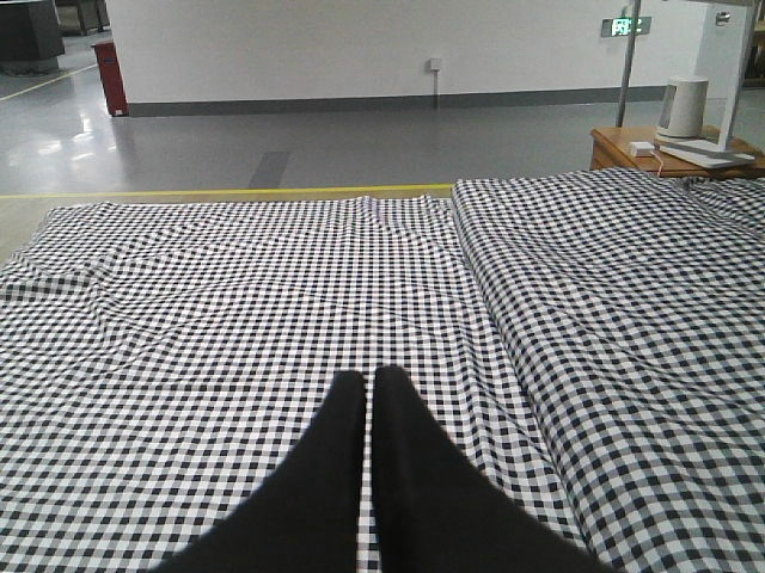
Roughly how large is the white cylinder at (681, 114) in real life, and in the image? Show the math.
Real size ≈ 17.8 cm
Edge pixels: (678, 137), (686, 77)
Size in the image = √((686 - 678)² + (137 - 77)²) = 61 px
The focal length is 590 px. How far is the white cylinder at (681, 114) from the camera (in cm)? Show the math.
Distance from the camera = focal length · real size / size in the image = 590 · 17.8 / 61 = 172.2 cm
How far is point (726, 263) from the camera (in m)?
0.93
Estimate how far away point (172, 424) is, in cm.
77.1
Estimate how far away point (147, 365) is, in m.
0.89
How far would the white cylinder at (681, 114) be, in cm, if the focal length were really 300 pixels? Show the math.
Distance from the camera = focal length · real size / size in the image = 300 · 17.8 / 61 = 87.5 cm
